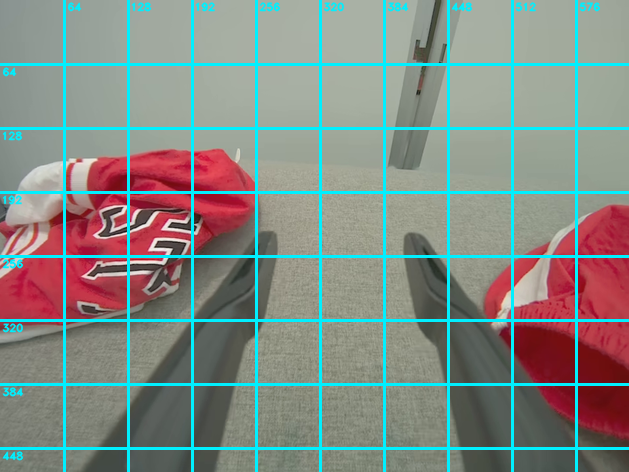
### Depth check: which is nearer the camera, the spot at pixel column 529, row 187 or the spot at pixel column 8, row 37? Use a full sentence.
Between the spot at pixel column 529, row 187 and the spot at pixel column 8, row 37, the one closer to the camera is the spot at pixel column 529, row 187.

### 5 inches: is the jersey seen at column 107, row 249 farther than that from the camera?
yep

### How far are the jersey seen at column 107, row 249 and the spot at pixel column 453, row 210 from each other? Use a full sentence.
The straight-line distance between the jersey seen at column 107, row 249 and the spot at pixel column 453, row 210 is 11.8 inches.

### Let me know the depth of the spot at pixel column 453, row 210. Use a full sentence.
From where the picture was taken, the spot at pixel column 453, row 210 is about 12.9 inches away.

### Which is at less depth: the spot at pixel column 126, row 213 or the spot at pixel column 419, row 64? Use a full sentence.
Comparing the spot at pixel column 126, row 213 and the spot at pixel column 419, row 64, the smaller distance from the camera belongs to the spot at pixel column 126, row 213.

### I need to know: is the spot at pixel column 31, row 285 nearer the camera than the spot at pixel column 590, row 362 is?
nope

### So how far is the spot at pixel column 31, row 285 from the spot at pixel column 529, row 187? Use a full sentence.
A straight line from the spot at pixel column 31, row 285 to the spot at pixel column 529, row 187 would be 19.4 inches long.

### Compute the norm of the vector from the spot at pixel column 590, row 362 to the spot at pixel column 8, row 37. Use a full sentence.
Between the spot at pixel column 590, row 362 and the spot at pixel column 8, row 37, the distance is 37.6 inches.

